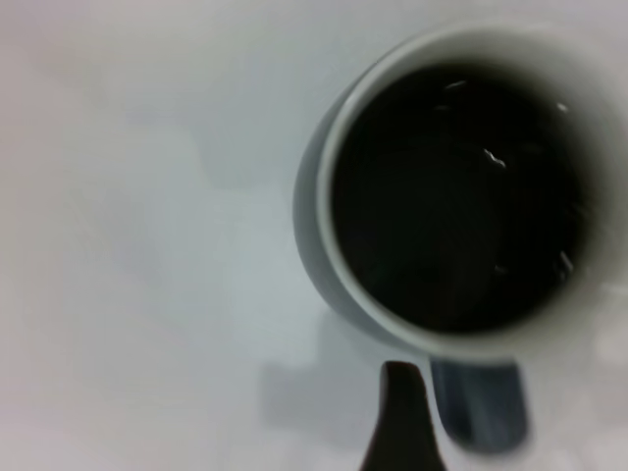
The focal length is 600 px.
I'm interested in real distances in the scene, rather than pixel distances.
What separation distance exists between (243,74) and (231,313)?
3.76 inches

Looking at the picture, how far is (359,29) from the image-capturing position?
0.782 feet

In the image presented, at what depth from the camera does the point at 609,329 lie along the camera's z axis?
0.814 ft

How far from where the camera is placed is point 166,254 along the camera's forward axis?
0.783ft

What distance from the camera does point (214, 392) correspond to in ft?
0.795

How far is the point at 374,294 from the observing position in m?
0.244

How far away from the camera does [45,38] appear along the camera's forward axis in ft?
0.768

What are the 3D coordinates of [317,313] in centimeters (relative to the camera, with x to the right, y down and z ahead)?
(0.4, 3.0, 24.2)

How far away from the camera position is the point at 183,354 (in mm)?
241

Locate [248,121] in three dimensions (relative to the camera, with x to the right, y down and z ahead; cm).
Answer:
(-2.4, -4.7, 23.7)

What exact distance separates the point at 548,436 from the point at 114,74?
0.228 meters

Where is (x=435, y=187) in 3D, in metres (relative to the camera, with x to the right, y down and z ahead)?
(0.052, -0.022, 0.246)

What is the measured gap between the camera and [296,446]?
244 millimetres

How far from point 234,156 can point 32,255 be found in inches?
3.46

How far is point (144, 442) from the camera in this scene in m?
0.242

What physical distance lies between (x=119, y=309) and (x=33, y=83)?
9.4 centimetres

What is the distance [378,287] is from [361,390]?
42mm
